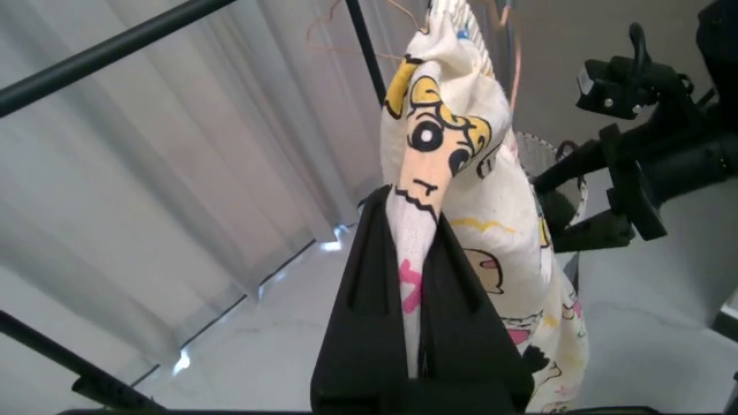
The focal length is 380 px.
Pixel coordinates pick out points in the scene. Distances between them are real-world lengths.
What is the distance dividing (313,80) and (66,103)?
0.79 m

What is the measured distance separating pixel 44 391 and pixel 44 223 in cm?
65.3

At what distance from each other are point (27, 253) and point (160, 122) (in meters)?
0.55

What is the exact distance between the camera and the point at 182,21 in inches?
25.39

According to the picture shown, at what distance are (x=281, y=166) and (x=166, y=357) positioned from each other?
890 millimetres

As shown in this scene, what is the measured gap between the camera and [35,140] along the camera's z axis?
1033 millimetres

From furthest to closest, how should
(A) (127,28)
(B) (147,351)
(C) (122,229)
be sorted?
(B) (147,351) → (C) (122,229) → (A) (127,28)

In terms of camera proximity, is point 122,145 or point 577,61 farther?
point 577,61

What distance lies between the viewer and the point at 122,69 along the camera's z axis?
3.612ft

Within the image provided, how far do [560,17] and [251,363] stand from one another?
68.85 inches

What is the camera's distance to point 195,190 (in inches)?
54.37

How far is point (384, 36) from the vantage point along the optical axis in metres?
1.59

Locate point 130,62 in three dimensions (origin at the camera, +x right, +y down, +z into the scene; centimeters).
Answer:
(-70.5, -43.6, 110.5)

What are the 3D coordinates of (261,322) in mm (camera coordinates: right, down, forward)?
(-433, 467, 1529)

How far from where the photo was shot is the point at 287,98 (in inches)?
55.24

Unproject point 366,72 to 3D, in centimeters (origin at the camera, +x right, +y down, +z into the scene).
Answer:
(-0.3, -58.8, 160.8)

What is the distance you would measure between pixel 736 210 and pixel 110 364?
228.1 cm

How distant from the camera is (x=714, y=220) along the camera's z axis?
1229 millimetres

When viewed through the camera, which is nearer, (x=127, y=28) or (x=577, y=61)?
(x=127, y=28)

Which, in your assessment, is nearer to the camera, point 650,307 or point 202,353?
point 650,307

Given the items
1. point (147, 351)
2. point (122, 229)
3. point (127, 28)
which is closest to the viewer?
point (127, 28)

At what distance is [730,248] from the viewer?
1.15m

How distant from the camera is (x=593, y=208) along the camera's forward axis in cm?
141.5
